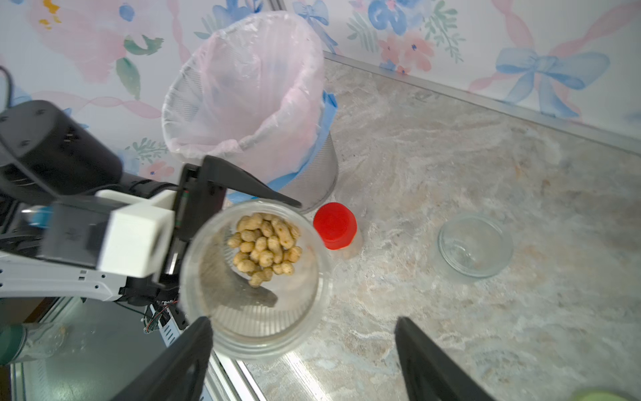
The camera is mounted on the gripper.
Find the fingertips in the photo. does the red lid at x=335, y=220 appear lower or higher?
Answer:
The red lid at x=335, y=220 is higher in the photo.
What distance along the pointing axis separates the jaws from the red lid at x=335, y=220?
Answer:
The red lid at x=335, y=220 is 9.9 in ahead.
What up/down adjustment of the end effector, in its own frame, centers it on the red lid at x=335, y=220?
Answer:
You'd move 4.0 in down.
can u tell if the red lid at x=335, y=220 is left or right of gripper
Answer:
For the red lid at x=335, y=220, it's right.
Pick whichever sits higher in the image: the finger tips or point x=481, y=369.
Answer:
The finger tips are higher in the image.
